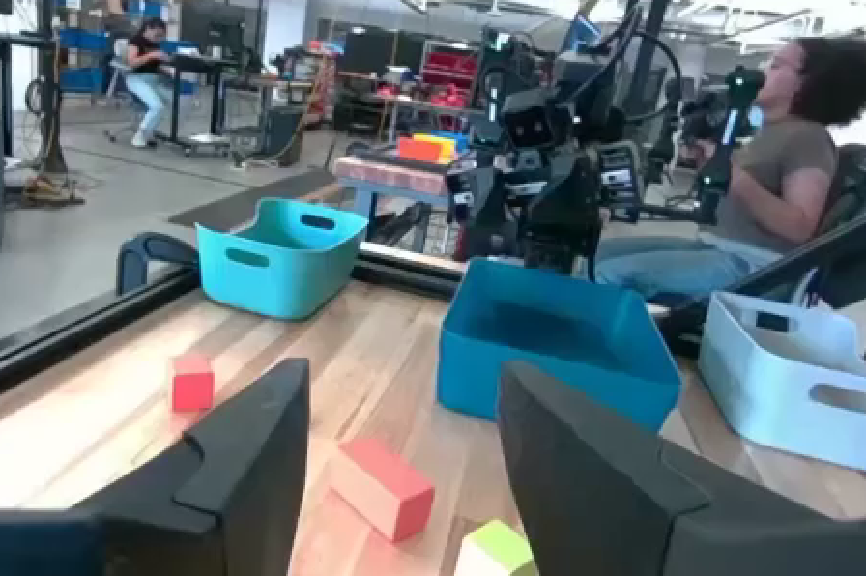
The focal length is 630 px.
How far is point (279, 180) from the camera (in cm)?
465.8
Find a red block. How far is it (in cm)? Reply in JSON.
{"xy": [381, 486], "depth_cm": 35.1}
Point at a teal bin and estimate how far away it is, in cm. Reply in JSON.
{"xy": [544, 317], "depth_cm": 70.1}
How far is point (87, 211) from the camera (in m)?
3.965
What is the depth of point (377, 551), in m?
0.342
